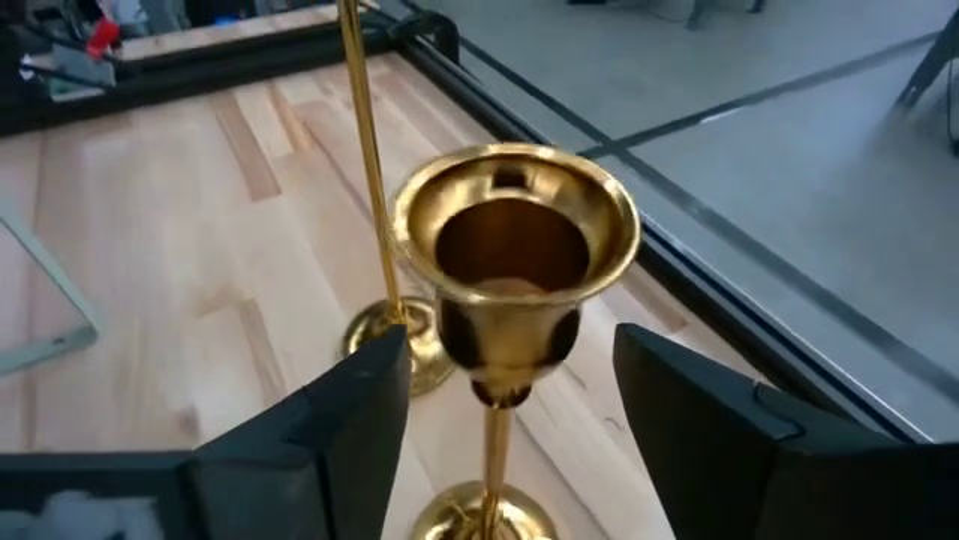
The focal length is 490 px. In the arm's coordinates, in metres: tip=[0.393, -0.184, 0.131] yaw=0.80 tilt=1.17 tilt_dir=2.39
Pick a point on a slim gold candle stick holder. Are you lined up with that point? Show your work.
Slim gold candle stick holder: at (375, 315)
Going straight down, the gripper lands at: (521, 352)
Gap right in the image: about -0.074 m
Gap up in the image: about 0.125 m
Image right, in the arm's axes = (cos(yaw), sin(yaw)) = (cos(0.80), sin(0.80)) = (0.697, 0.717)
Image up, in the arm's axes = (-sin(yaw), cos(yaw)) = (-0.717, 0.697)
Move = gap right * image right + gap up * image up = -0.074 * (0.697, 0.717) + 0.125 * (-0.717, 0.697) = (-0.141, 0.034) m
Goal = tip + move = (0.393, -0.184) + (-0.141, 0.034) = (0.252, -0.150) m
Distance to move = sqrt((-0.141)^2 + 0.034^2) = 0.145 m
Lined up (within 0.02 m)? 0.145 >= 0.02, so no
